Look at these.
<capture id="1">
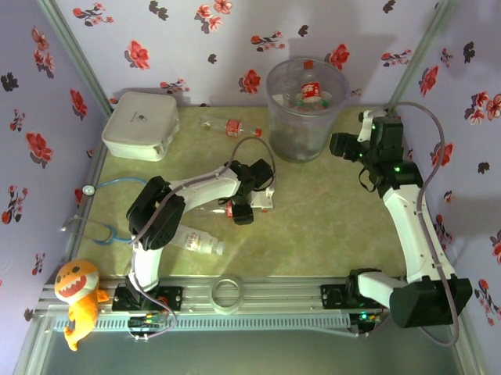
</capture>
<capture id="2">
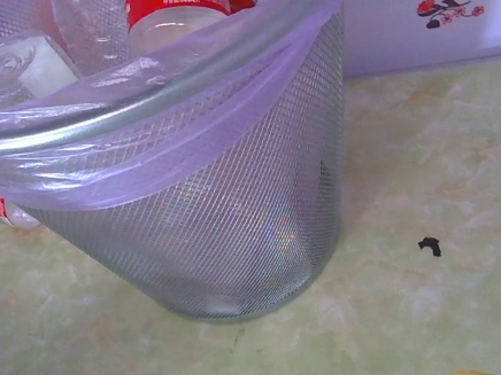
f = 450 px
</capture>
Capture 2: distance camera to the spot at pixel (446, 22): 49.3 cm
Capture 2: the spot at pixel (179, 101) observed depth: 16.1 cm
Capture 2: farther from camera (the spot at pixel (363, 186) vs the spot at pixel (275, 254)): The spot at pixel (363, 186)
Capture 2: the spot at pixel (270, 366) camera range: 36.2 cm
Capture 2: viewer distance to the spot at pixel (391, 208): 42.2 cm
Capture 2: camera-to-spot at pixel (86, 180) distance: 18.9 cm
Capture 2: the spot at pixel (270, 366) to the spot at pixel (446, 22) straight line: 40.5 cm
